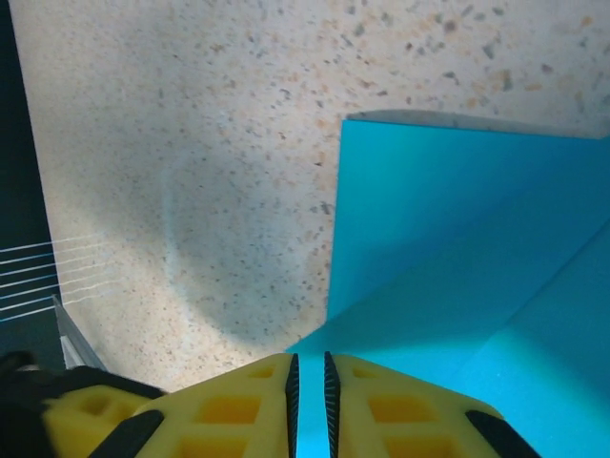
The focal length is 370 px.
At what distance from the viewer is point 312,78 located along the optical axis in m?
0.129

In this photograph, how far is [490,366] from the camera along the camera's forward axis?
0.101 meters

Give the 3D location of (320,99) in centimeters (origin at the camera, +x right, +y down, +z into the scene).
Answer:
(0.5, -4.6, 12.9)

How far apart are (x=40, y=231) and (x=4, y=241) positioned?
46 millimetres

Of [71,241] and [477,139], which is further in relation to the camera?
[71,241]

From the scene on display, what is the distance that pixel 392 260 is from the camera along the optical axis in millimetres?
118

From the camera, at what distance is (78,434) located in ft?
0.395

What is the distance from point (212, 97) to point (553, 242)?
15.1cm

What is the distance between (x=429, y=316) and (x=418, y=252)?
0.064 feet

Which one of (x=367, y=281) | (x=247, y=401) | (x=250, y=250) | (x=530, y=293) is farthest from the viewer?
(x=250, y=250)

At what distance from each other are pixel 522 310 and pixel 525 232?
0.065 ft

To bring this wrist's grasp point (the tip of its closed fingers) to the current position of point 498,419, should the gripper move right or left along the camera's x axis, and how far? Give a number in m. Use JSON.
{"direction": "right", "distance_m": 0.030}

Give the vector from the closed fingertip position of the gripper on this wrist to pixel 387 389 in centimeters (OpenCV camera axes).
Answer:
(1.4, -0.5, -2.3)

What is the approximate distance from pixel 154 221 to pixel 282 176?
0.454 ft

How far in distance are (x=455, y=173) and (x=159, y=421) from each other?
8.7cm

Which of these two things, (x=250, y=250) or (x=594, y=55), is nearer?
(x=594, y=55)

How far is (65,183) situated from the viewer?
1.363ft

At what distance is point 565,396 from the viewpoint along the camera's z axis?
89mm

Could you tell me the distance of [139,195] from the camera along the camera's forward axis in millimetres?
262

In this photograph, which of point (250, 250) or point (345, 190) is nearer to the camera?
point (345, 190)

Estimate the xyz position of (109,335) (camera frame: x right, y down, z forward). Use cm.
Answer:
(-21.2, 11.0, 39.7)

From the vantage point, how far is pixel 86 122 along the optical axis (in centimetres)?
32.1

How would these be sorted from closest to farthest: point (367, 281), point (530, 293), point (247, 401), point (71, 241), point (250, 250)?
point (247, 401) < point (530, 293) < point (367, 281) < point (250, 250) < point (71, 241)

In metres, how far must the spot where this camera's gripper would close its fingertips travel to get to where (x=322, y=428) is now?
0.083

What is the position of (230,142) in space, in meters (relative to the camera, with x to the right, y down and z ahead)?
(-0.035, -0.041, 0.172)

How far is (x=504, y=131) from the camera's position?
0.089m

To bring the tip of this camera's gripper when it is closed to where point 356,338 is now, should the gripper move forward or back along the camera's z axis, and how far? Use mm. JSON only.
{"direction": "forward", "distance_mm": 42}
